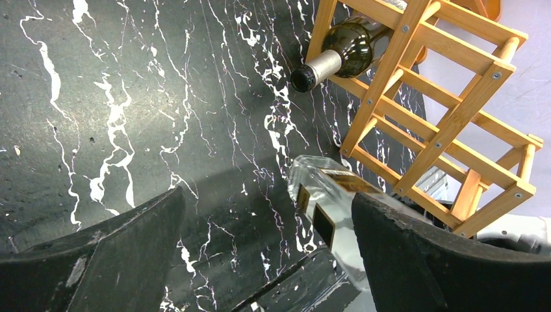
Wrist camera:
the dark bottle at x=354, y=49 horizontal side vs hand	right
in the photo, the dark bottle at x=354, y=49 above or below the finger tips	above
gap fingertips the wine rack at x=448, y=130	29.5 centimeters
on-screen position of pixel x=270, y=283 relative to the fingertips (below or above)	below
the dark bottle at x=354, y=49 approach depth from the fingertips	24.5 centimeters
